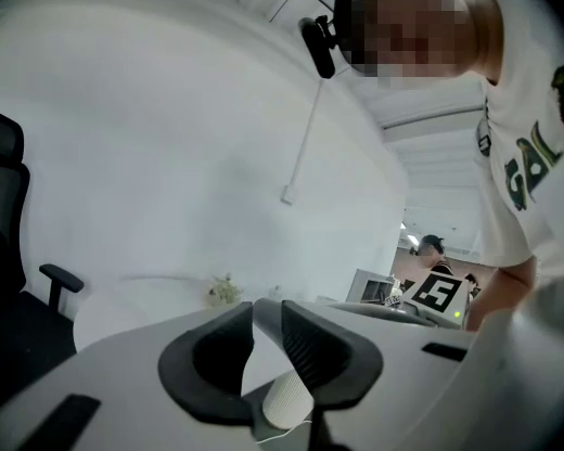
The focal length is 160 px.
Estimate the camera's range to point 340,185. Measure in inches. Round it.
44
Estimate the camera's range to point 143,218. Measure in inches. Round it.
21
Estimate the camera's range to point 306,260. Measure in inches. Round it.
40
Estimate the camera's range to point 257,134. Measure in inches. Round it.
30
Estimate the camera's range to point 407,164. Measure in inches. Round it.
70
